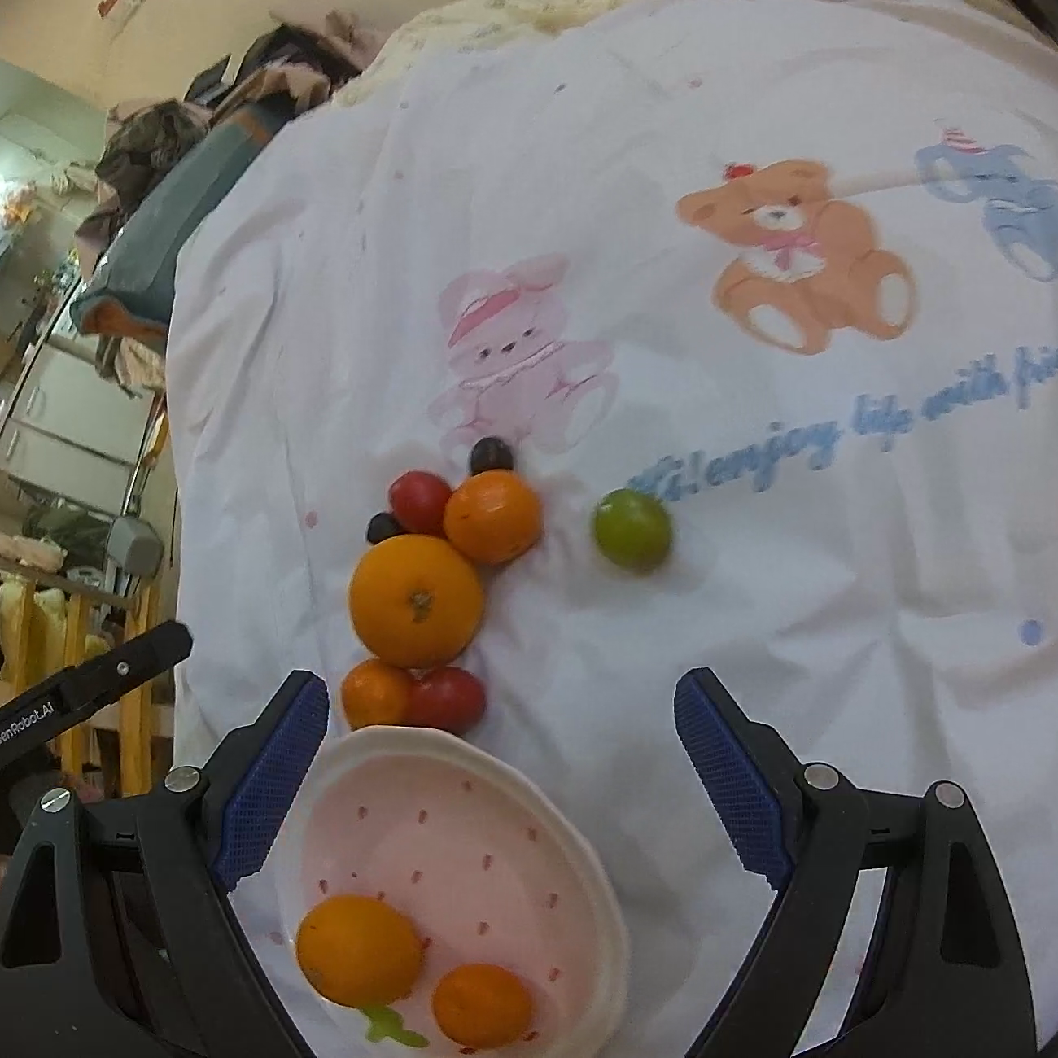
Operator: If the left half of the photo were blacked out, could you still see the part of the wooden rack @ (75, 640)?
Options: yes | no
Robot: no
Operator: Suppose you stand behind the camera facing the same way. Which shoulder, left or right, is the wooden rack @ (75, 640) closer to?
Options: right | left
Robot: left
